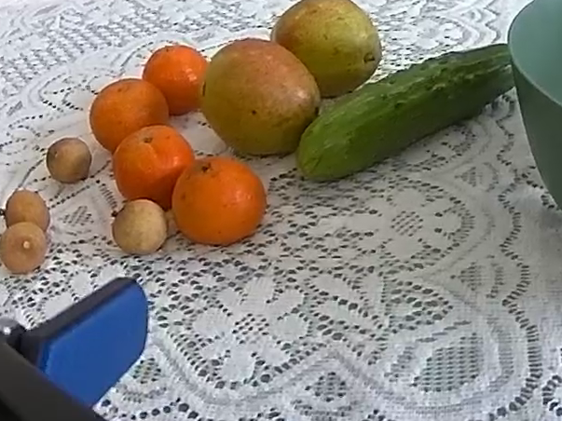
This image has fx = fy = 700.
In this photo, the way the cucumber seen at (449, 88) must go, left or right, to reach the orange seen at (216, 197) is left.
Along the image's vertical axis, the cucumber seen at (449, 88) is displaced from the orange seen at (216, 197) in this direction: up.
